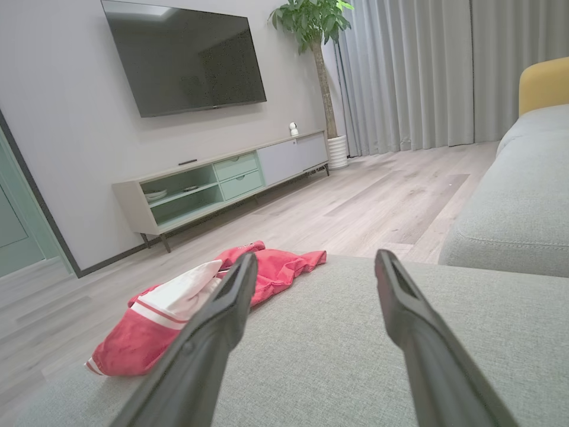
Estimate the extra distance from the camera to point (42, 238) compared with point (364, 303).
(1) 4.38 meters (2) 2.20 meters (3) 8.73 meters
Answer:
2
How far away does point (406, 140) sit from the point where this was shot?
(1) 2.32 meters (2) 3.74 meters
Answer:
2
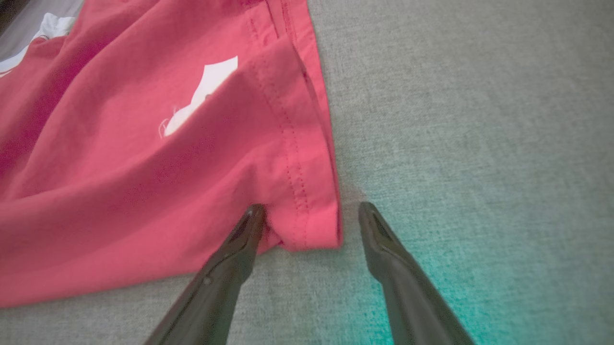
Estimate the extra distance from the camera to point (520, 20) compared with point (536, 157).
Answer:
0.03 meters
How far away does point (268, 273) sit from the point where this was shot?
(1) 0.10 meters (2) 0.78 meters (3) 0.20 meters (4) 0.39 meters
Answer:
1
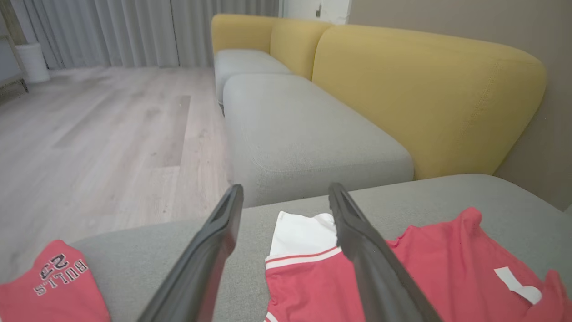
Estimate the extra distance from the camera to point (209, 123) compared with point (291, 161).
(1) 1.02 meters (2) 0.35 meters (3) 1.73 meters (4) 0.60 meters
Answer:
1
How far away does point (96, 55) sit from the point where this was shot?
(1) 2.90 meters (2) 4.12 meters
Answer:
1
